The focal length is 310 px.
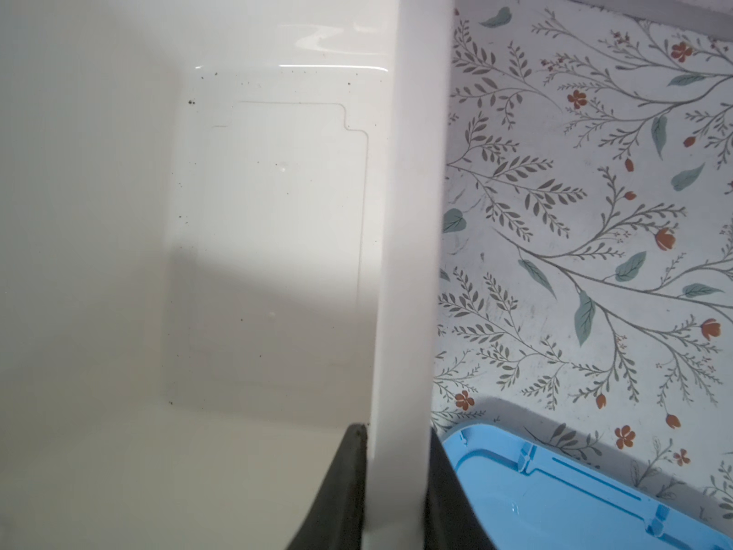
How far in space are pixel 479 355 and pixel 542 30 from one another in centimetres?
25.9

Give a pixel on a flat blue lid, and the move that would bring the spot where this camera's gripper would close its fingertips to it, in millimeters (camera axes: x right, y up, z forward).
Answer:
(550, 500), offset (136, -115, 134)

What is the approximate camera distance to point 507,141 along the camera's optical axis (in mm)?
243

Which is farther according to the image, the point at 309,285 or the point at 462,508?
the point at 309,285

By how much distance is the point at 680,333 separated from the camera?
0.225m

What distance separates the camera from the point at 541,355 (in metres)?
0.237

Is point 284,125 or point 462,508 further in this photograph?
point 284,125

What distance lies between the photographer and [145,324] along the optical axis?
0.791 feet

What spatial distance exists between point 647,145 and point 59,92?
1.311 feet

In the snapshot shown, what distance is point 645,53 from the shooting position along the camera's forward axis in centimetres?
23.2

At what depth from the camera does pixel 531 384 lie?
238 mm

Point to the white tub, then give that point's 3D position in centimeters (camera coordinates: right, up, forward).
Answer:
[411, 239], at (1.1, 0.8, 7.1)

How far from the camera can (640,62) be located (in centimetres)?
23.2

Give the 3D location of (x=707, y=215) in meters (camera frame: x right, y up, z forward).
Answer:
(0.275, 0.045, 0.224)

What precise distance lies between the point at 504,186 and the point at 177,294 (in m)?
0.272

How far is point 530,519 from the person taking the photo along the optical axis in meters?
0.231

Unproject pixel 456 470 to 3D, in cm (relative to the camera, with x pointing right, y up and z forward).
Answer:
(7.2, -14.2, 23.8)
